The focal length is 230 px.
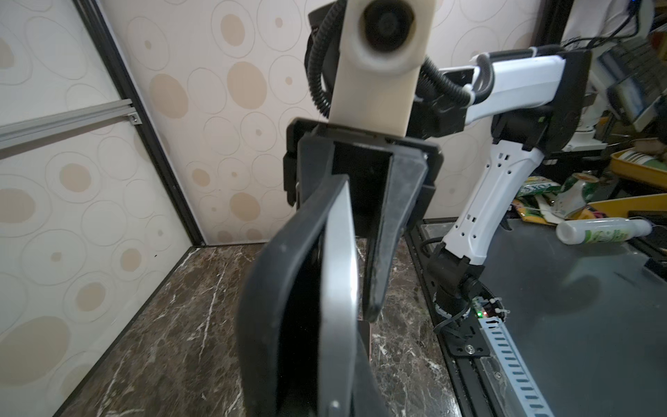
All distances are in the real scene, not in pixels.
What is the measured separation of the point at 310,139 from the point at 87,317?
706 mm

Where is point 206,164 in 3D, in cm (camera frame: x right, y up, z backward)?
(-38.3, 12.7, -72.1)

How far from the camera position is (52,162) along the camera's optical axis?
1.552 feet

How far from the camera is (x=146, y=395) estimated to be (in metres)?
0.434

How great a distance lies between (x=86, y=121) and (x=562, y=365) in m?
1.032

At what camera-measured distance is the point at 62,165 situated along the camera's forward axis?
487 mm

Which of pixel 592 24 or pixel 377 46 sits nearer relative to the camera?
pixel 377 46

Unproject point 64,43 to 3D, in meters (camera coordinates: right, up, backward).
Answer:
(-0.574, 0.334, -0.504)

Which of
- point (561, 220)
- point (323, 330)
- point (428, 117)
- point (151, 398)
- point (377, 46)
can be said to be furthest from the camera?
point (561, 220)

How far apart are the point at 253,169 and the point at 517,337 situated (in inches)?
28.98

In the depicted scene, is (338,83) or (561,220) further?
(561,220)

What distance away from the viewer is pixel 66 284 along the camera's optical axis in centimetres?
48.4

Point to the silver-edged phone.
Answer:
[339,260]

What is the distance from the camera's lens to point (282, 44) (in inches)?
22.10

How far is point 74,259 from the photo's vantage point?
501mm

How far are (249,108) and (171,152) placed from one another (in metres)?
0.287

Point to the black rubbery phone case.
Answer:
[274, 288]

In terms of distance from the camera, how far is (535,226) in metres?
0.675

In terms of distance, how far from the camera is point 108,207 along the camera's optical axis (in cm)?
57.3
